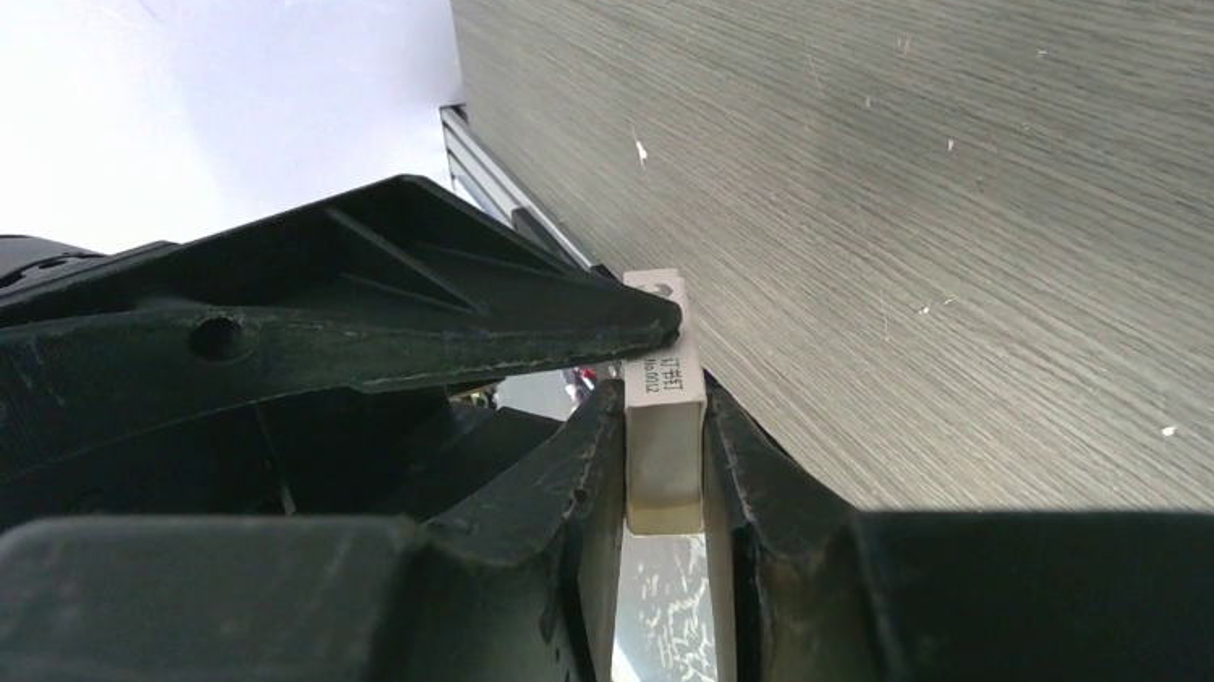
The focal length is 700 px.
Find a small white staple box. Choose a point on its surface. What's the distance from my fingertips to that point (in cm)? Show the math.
Where the fingertips would meet: at (663, 398), depth ≈ 14.9 cm
Small white staple box: at (664, 378), depth ≈ 13.0 cm
Forward = object depth - fingertip depth = 13.0 - 14.9 = -1.9 cm
Right of the fingertips ≈ 0.1 cm
Down from the fingertips ≈ -0.6 cm
Straight-line distance = √(forward² + right² + down²) = √((-1.9)² + 0.1² + (-0.6)²) = 2.0 cm
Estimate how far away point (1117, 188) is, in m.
0.167
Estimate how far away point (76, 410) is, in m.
0.110
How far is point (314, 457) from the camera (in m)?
0.161
